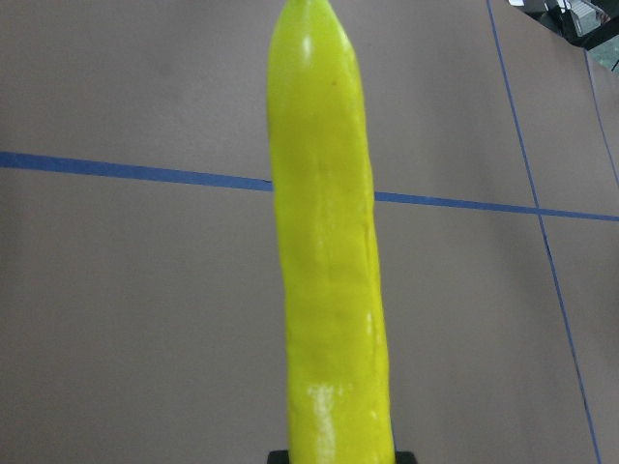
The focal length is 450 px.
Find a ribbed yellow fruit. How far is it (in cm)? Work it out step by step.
Pixel: (336, 342)
Edge pixels: (278, 235), (374, 229)
Apparent size = sqrt((374 - 278)^2 + (235 - 229)^2) = 96 px
Actual size: about 3.2 cm
Distance = focal length * actual size / apparent size = 450 * 3.2 / 96 = 15.0 cm
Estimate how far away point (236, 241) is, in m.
0.360
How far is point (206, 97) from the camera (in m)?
0.375
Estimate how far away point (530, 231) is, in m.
0.664
